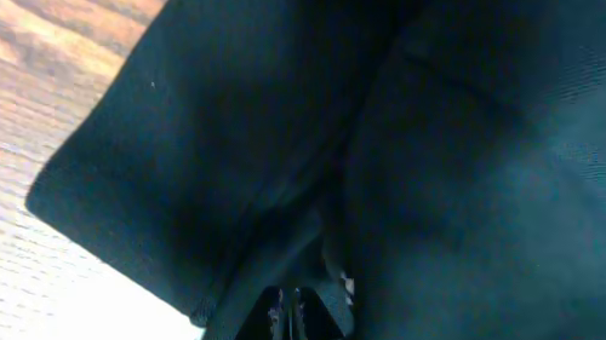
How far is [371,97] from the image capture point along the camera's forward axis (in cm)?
13.8

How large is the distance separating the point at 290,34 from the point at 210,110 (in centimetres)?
3.7

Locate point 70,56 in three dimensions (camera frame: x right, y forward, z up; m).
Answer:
(-0.076, 0.124, 0.037)

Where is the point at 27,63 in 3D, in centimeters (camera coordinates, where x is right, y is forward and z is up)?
(-8.9, 12.3, 3.4)

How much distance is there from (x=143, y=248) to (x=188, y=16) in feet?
0.263

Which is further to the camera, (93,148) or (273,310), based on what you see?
(93,148)

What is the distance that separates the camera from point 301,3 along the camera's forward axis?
13.0 centimetres

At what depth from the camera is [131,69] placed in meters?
0.127

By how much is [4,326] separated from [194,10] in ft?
0.415

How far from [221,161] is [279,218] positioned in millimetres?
28

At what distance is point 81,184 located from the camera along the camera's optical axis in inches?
5.08

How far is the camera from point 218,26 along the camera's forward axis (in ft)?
0.423

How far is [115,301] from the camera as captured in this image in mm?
136

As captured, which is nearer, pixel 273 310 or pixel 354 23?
pixel 273 310

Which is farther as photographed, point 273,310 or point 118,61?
point 118,61

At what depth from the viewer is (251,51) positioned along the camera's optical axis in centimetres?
13.1

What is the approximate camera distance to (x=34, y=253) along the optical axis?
0.427 ft

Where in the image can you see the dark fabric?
(481, 131)
